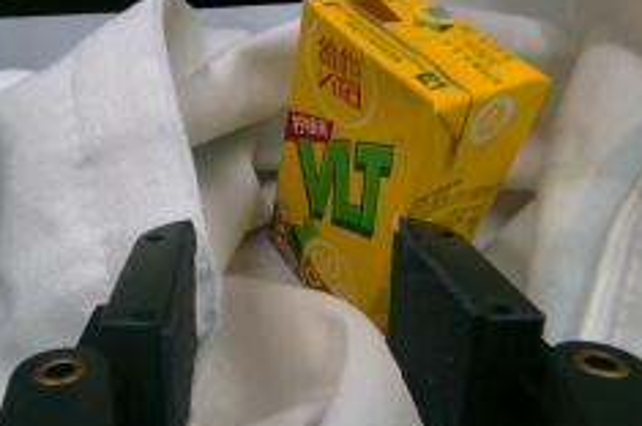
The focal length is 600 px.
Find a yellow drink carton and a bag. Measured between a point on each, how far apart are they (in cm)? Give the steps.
Yellow drink carton: pixel (416, 96), depth: about 14.8 cm
Bag: pixel (637, 244), depth: about 14.3 cm
Offset across the image: about 6.4 cm
Depth offset = 14.8 - 14.3 = 0.5 cm
Total distance = sqrt(offset across the image^2 + depth offset^2) = sqrt(6.4^2 + 0.5^2) = 6.4 cm
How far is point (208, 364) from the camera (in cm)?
19.2
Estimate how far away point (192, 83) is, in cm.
19.6
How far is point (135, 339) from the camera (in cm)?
7.0
